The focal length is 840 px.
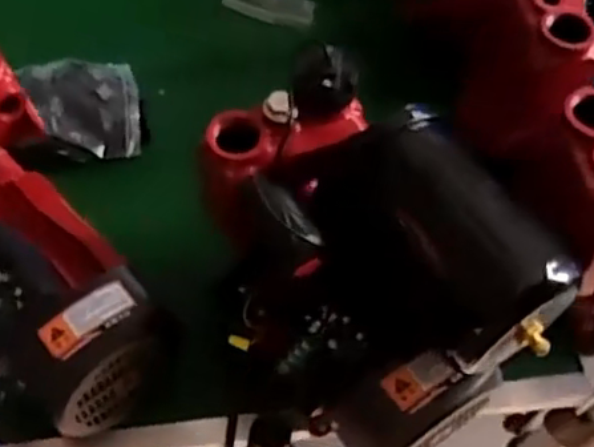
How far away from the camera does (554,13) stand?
645 millimetres

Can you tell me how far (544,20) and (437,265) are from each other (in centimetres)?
21.5

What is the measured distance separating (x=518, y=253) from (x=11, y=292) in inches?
13.05

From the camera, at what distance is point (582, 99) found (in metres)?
0.604

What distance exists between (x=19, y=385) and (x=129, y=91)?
322 millimetres

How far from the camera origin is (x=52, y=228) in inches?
24.11

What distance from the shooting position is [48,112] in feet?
2.513

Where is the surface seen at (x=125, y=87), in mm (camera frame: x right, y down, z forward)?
(-165, -131, 805)

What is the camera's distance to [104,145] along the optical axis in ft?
2.528

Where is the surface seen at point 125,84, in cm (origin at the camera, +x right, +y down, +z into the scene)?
(-16.6, -13.4, 81.1)

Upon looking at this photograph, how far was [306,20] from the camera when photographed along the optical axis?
0.907 m

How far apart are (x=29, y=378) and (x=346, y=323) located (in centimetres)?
23.4

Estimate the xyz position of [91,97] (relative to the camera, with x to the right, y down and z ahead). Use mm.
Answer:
(-192, -117, 780)

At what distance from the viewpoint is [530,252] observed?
1.693ft

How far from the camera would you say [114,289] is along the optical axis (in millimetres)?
586

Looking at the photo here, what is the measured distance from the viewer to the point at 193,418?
0.664 meters
